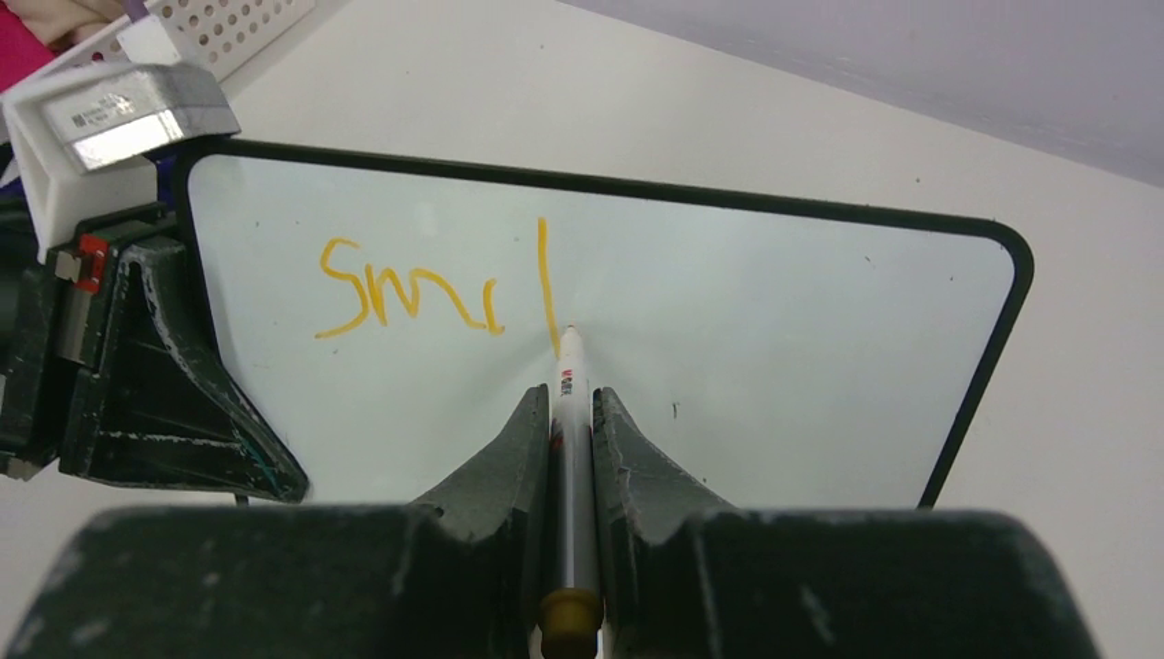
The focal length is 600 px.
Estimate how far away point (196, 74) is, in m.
0.22
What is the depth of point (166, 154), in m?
0.22
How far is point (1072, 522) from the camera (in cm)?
34.4
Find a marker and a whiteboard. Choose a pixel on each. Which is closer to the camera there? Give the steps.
Marker: pixel (571, 604), depth ~ 7.9 cm
Whiteboard: pixel (794, 323), depth ~ 21.4 cm
Compare the depths: 7.9 < 21.4
Closer: marker
